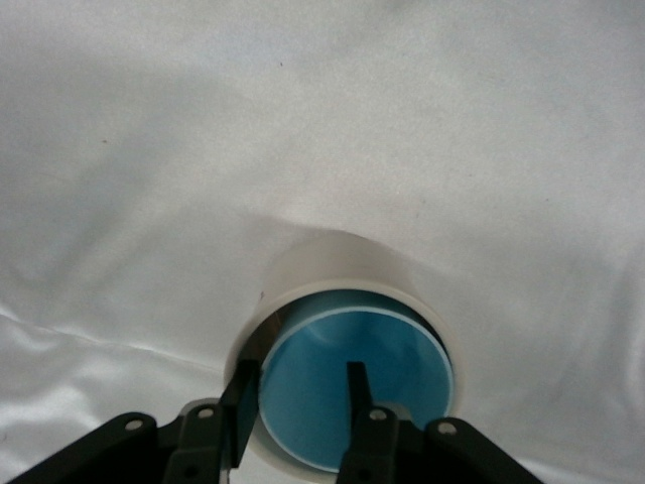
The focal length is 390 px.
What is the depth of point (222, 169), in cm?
21.2
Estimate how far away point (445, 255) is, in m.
0.225
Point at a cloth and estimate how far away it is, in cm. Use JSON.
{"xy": [184, 140], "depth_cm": 20.8}
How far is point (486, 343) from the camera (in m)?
0.241
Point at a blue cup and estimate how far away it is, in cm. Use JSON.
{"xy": [333, 328], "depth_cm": 22.4}
